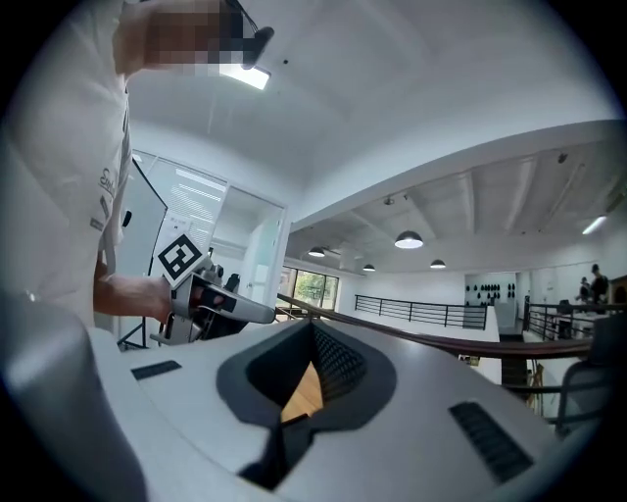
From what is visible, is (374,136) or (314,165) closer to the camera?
(374,136)

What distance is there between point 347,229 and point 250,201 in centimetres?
381.8

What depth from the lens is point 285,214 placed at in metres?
2.273

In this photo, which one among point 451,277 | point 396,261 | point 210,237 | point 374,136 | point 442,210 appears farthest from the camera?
point 396,261

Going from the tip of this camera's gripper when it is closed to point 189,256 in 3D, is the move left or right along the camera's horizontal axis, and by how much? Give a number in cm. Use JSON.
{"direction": "left", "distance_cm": 16.1}

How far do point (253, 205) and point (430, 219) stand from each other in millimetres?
4779

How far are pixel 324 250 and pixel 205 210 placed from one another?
374.2 centimetres

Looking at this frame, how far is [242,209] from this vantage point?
223.2 cm

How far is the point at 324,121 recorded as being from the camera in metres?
1.886

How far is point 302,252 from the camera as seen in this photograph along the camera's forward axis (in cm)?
545.7

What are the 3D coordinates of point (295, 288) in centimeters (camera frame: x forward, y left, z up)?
(609.0, 83.7, -169.5)

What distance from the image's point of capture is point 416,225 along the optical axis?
4162 millimetres

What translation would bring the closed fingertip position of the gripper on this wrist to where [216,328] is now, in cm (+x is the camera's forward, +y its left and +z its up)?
(9.9, 16.2, -8.4)

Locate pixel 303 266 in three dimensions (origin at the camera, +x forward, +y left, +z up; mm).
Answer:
(5750, 470, -689)

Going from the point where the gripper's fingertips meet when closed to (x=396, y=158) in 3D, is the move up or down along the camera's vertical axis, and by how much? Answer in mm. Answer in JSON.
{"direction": "up", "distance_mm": 852}

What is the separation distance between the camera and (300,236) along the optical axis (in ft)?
17.836

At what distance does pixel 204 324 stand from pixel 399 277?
6.888 m

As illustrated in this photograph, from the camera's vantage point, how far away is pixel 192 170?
4.929 feet

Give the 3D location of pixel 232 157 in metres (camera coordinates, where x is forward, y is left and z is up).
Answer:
(1.901, 1.275, 1.411)

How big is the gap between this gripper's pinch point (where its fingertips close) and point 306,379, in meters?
0.708

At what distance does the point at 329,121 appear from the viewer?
1873 mm

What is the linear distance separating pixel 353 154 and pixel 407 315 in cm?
604.9

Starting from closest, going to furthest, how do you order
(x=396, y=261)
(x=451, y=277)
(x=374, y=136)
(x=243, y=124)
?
1. (x=374, y=136)
2. (x=243, y=124)
3. (x=451, y=277)
4. (x=396, y=261)

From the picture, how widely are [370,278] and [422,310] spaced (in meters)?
2.719

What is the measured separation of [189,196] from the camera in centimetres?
150.8

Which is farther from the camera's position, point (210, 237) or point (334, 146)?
point (334, 146)
